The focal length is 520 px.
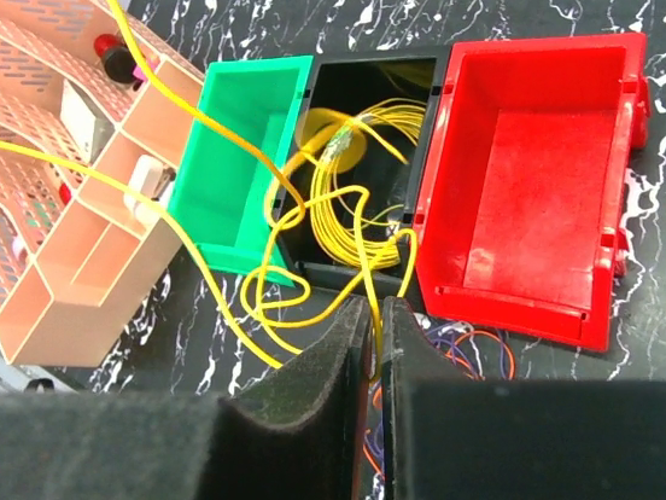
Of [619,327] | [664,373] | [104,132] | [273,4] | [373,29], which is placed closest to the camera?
[664,373]

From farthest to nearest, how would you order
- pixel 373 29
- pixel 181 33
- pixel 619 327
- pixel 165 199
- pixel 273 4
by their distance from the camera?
1. pixel 181 33
2. pixel 273 4
3. pixel 165 199
4. pixel 373 29
5. pixel 619 327

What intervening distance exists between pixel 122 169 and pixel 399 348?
0.505 meters

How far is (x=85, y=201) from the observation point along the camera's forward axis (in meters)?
0.539

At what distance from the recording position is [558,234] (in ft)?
1.138

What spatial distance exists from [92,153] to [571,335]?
561 millimetres

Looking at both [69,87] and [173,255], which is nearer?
[173,255]

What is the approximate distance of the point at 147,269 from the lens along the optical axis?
0.571m

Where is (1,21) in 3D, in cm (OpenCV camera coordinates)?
(-35.6, -24.8, 61.4)

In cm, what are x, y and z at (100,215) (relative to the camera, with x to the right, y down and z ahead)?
(-22.3, -3.4, 54.0)

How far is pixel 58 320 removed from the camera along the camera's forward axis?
0.539 metres

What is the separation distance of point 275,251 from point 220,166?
0.123 meters

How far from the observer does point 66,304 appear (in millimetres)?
534

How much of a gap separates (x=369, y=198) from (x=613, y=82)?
0.676 feet

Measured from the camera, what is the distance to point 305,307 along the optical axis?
46.3 cm

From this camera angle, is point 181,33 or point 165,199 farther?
point 181,33

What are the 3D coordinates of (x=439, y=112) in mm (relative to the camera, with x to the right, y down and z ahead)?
(70, -89, 335)

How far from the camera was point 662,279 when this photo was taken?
30.6 centimetres

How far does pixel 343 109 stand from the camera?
0.431 metres

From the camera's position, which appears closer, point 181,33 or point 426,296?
point 426,296

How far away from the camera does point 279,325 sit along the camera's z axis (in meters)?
0.464

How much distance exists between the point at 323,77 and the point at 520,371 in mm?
264

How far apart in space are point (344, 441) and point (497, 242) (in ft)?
0.974
